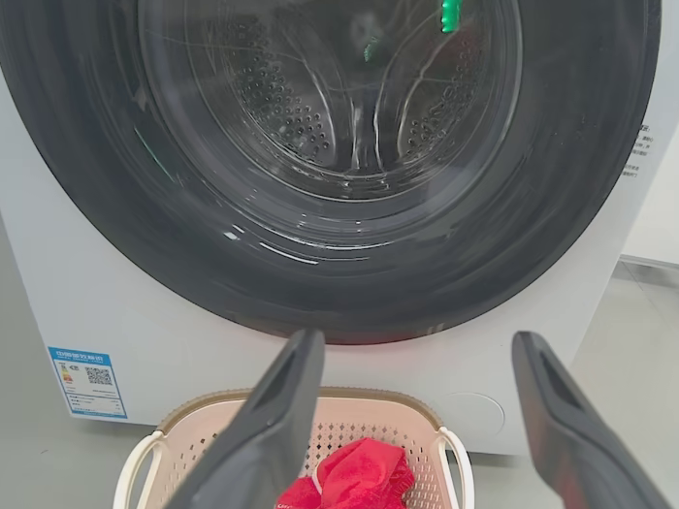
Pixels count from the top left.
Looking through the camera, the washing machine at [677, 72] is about 12.2 in away.
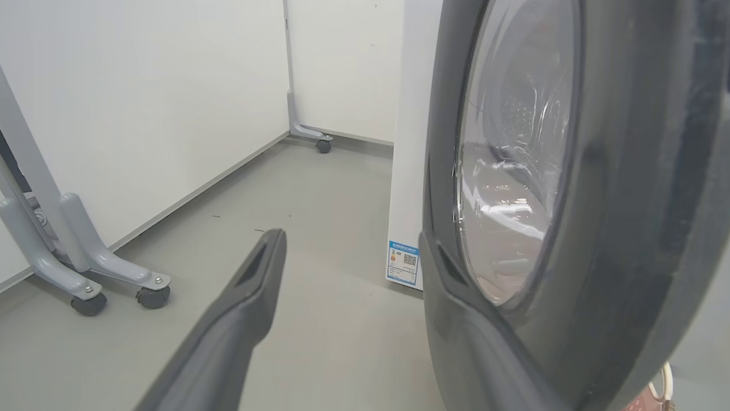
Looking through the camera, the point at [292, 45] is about 45.7 in away.
